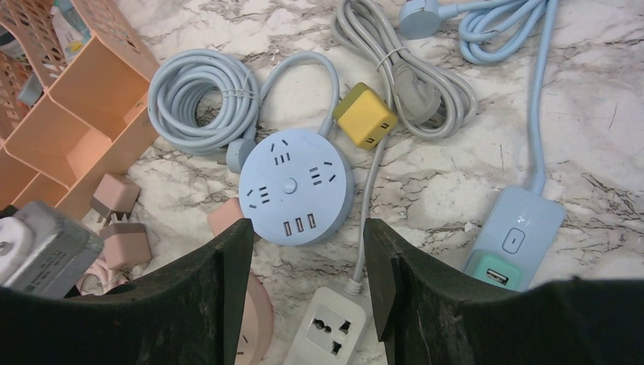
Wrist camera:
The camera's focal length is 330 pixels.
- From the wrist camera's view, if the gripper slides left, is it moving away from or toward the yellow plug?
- Away from.
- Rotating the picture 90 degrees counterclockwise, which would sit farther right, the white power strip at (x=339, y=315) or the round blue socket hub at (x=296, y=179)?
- The white power strip.
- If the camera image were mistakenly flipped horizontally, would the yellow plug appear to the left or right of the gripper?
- Left.
